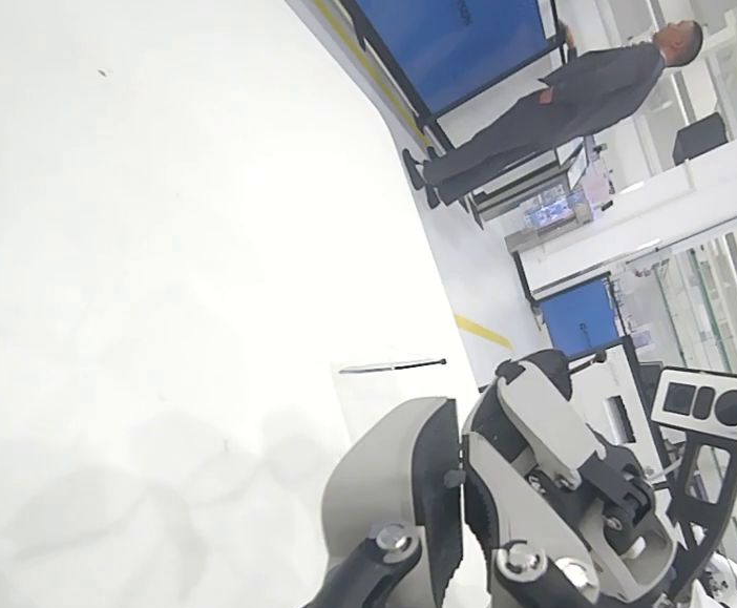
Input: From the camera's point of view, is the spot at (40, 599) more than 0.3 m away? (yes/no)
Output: no
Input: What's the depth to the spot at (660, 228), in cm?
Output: 257.6
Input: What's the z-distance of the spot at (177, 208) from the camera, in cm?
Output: 28.0
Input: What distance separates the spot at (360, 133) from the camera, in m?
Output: 0.576
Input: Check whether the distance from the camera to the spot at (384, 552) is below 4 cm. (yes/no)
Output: no
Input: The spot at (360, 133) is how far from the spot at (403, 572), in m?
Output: 0.541
